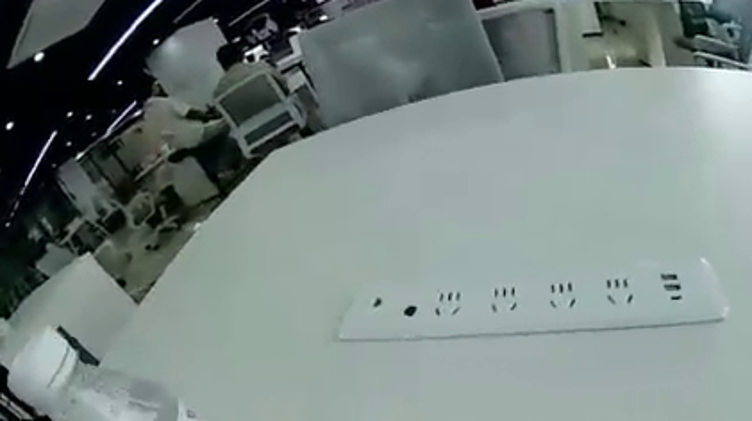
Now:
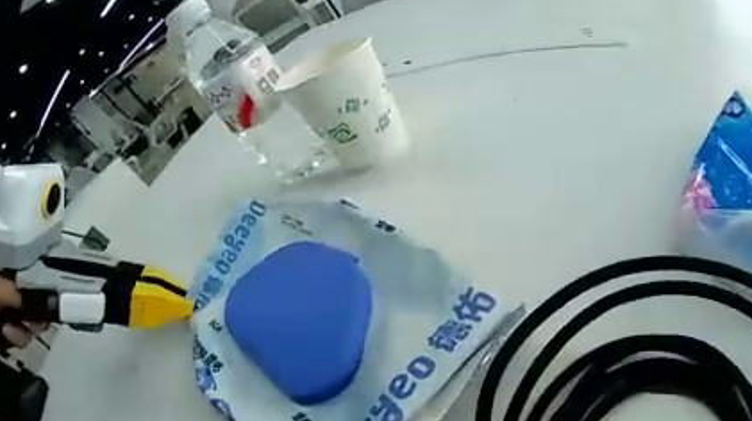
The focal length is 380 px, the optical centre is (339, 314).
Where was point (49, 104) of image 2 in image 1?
[34, 164]
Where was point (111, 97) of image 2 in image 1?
[97, 161]
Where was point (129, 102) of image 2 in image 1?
[114, 168]
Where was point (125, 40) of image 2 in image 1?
[113, 104]
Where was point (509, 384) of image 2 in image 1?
out of view
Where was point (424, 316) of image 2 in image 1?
out of view
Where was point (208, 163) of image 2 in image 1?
[157, 376]
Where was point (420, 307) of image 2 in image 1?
out of view
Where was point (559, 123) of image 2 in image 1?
out of view
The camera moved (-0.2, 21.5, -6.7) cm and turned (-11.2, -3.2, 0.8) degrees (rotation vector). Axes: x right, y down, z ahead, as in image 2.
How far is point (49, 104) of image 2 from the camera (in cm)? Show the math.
In image 1: (34, 164)
Lens distortion: too large to triangulate
Estimated depth: about 356.7 cm
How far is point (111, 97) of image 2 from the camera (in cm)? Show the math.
In image 1: (97, 161)
Lens distortion: too large to triangulate
Estimated depth: about 385.8 cm
